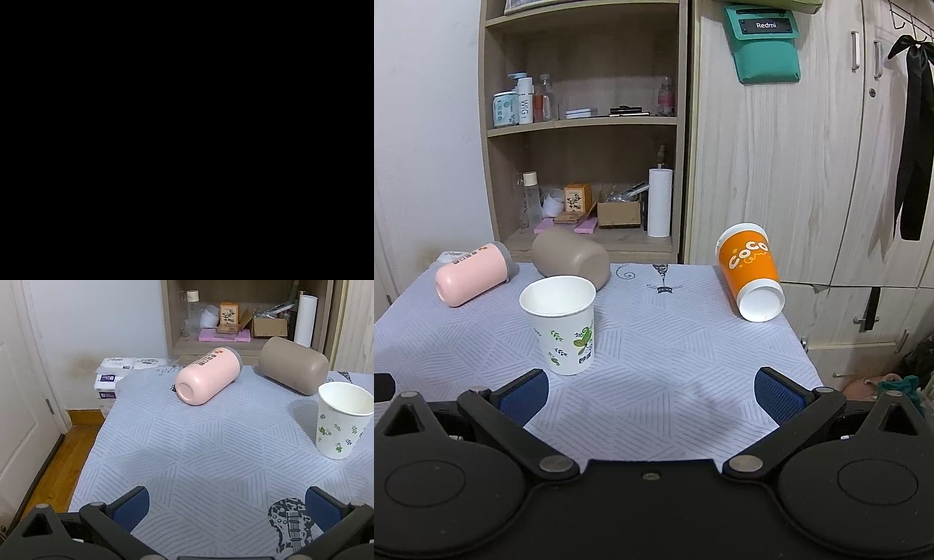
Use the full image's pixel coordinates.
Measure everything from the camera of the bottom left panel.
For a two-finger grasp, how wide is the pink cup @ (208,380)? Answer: I'd say 6.1 cm.
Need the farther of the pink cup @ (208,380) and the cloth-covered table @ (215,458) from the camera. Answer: The pink cup, by depth.
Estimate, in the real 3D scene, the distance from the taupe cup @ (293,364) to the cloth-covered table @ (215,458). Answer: Looks like 20.3 cm.
